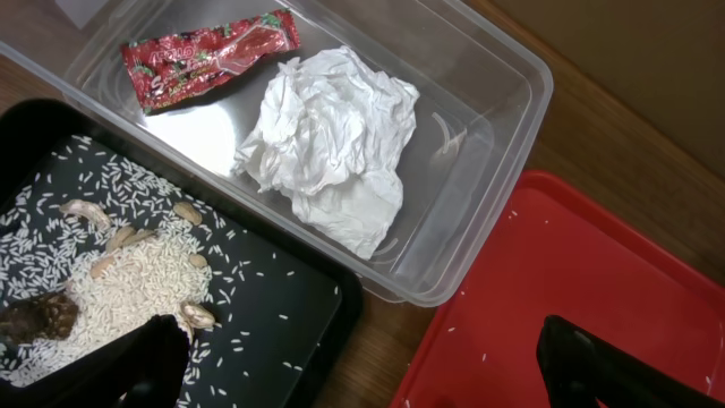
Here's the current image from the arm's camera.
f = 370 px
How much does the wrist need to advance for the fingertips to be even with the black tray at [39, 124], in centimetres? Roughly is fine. 18 centimetres
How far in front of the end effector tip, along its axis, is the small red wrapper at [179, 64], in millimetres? 237 millimetres
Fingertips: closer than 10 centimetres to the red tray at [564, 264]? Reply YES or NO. NO
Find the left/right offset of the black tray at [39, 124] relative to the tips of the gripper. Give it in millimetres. left by 227 millimetres
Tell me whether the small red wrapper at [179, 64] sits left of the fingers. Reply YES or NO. YES
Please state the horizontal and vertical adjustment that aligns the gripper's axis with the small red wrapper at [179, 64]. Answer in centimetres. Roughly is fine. left by 14 centimetres and up by 5 centimetres
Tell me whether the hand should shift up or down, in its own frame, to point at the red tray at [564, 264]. down
